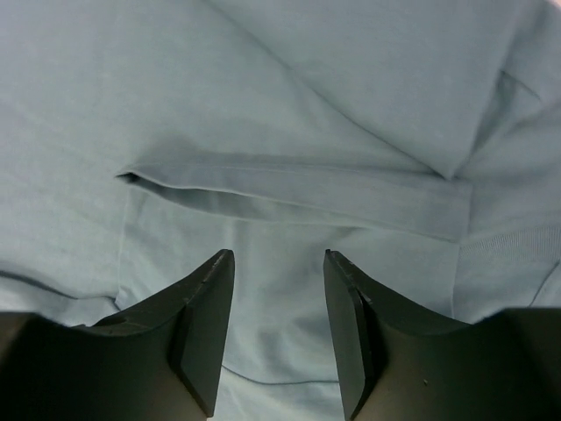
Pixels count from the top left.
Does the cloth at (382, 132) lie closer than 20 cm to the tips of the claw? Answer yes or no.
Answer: yes
